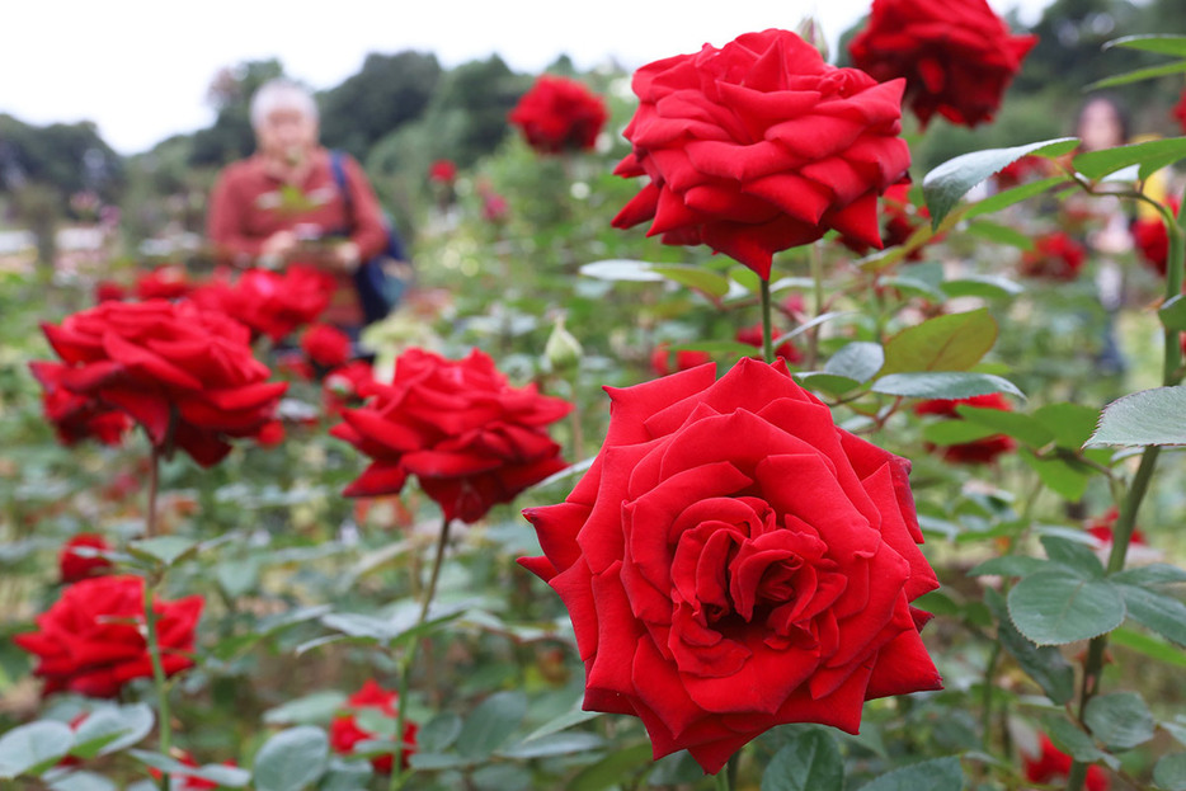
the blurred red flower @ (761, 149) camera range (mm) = 362
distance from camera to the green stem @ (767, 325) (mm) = 418
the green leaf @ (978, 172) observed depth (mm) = 373
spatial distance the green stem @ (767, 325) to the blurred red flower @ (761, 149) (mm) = 80
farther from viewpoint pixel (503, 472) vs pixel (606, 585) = pixel (503, 472)
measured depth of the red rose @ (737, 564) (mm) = 294
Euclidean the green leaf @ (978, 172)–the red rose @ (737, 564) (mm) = 174
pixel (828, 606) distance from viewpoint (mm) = 290
